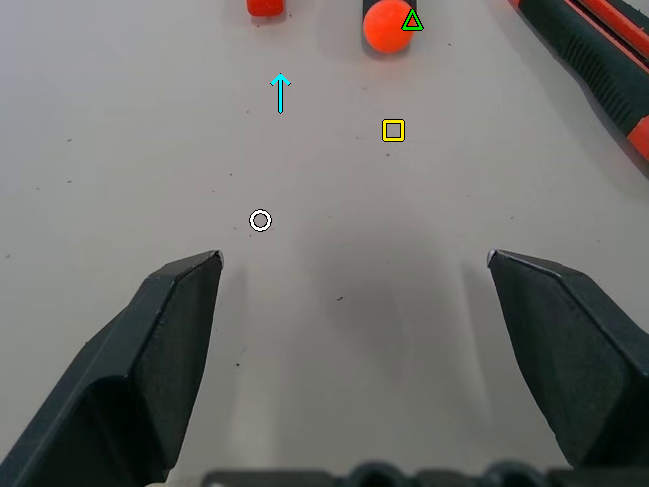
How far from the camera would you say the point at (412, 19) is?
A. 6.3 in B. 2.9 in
A.

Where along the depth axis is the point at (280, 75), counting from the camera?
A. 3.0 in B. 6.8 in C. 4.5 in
B.

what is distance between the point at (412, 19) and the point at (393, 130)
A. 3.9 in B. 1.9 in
B.

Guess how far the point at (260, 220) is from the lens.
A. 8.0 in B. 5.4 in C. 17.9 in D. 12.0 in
B.

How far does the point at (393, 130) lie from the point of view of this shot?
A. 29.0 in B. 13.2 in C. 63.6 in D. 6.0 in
D.

